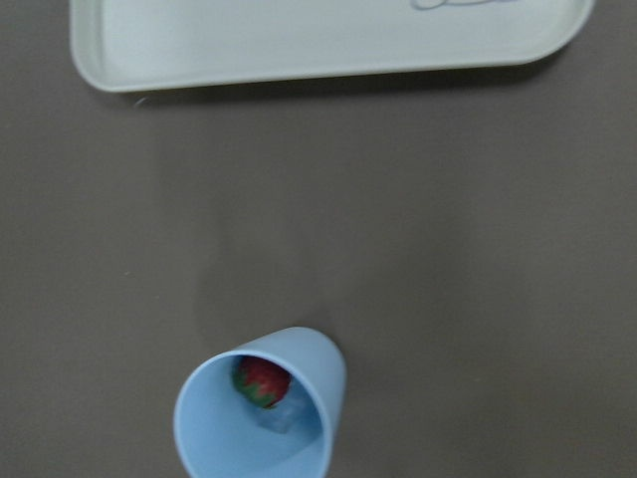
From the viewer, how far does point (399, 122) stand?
0.264 metres

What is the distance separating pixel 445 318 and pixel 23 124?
0.320 meters

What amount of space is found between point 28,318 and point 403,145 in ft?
0.971

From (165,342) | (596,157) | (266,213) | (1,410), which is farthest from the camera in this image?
(1,410)

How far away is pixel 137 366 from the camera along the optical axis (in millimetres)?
317

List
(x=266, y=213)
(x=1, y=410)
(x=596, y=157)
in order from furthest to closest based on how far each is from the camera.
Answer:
(x=1, y=410) → (x=266, y=213) → (x=596, y=157)

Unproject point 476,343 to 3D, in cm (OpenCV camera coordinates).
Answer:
(8.8, 5.9, 25.9)

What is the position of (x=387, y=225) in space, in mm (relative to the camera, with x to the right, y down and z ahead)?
(40, -7, 269)

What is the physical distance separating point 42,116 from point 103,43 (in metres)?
0.071

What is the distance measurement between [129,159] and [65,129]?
5.7cm

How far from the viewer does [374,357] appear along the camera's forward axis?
0.899 feet

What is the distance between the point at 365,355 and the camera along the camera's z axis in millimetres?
275

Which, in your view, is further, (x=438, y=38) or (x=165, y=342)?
(x=165, y=342)

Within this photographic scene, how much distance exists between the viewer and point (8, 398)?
0.347 meters

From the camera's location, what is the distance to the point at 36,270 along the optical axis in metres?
0.335

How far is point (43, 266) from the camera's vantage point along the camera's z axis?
33.3 cm

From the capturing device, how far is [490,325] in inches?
10.12

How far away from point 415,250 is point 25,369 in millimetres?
300

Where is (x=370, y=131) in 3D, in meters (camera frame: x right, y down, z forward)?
(0.030, -0.062, 0.268)

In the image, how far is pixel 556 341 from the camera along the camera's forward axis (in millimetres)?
249

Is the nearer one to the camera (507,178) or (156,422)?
(507,178)

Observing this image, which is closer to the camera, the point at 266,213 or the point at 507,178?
the point at 507,178

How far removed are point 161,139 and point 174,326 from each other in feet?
0.406
